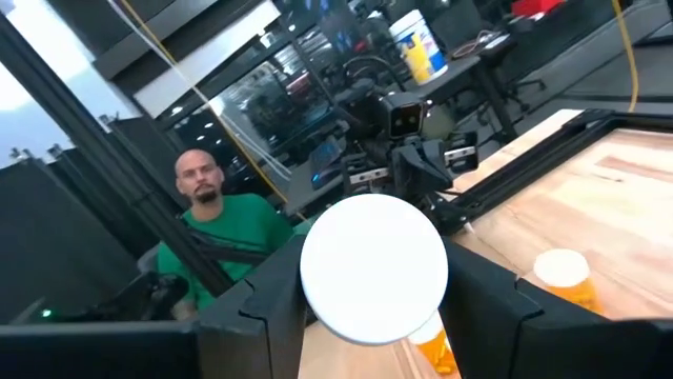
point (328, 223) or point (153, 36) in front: Point (328, 223).
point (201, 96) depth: 3.29 meters.
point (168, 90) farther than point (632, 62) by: 0.62 meters.
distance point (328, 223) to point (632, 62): 3.50 meters.
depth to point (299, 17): 3.17 meters.
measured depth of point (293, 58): 3.31 meters.
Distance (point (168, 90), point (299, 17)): 1.41 meters.
